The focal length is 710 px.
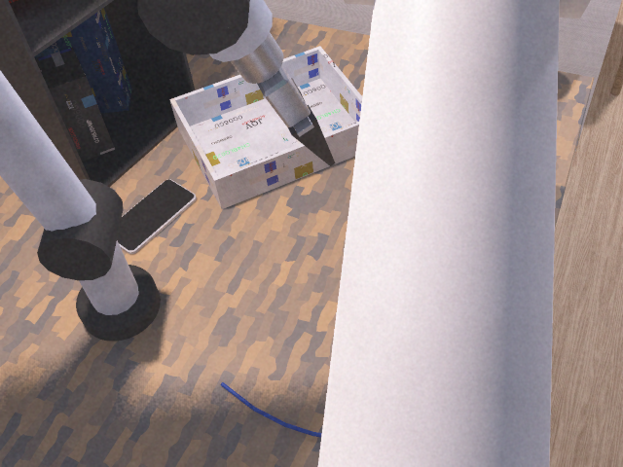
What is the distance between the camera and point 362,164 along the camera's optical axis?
241 millimetres

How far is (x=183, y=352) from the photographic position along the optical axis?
1.020 meters

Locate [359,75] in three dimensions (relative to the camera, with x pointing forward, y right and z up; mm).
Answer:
(1377, 93, 306)

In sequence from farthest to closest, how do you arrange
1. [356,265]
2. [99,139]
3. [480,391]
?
1. [99,139]
2. [356,265]
3. [480,391]

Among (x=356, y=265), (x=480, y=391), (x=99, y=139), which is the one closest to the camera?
(x=480, y=391)

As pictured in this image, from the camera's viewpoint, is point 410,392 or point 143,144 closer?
point 410,392

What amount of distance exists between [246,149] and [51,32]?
383 millimetres

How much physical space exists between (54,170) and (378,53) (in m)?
0.653

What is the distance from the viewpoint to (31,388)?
3.284ft

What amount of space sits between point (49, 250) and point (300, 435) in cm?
39.7

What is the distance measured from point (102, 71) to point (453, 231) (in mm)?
1178

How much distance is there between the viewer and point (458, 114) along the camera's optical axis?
22.4cm

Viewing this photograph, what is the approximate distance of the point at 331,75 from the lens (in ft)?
4.303

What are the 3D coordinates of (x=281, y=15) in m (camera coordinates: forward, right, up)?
(1.672, -0.070, 0.513)

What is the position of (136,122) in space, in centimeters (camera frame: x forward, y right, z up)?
(132.8, -32.6, 20.8)

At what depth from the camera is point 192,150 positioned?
124.7cm

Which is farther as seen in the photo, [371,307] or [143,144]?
[143,144]

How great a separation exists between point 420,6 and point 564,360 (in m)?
1.597

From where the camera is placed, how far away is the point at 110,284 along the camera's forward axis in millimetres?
976

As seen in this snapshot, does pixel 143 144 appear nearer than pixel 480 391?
No

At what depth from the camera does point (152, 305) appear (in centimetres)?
103.8

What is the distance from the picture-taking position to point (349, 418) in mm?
207

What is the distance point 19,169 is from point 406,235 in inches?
26.81
